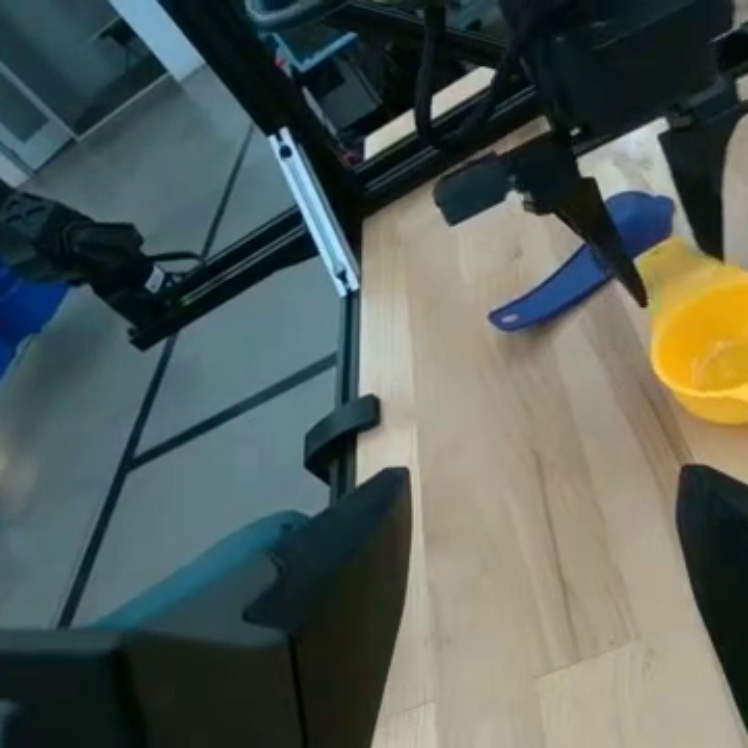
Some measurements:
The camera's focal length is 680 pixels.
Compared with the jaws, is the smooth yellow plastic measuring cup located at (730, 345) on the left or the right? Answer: right
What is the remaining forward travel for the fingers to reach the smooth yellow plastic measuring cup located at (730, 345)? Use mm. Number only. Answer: 203
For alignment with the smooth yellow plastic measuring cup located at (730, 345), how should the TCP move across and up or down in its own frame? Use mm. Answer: right: 107, then down: 40
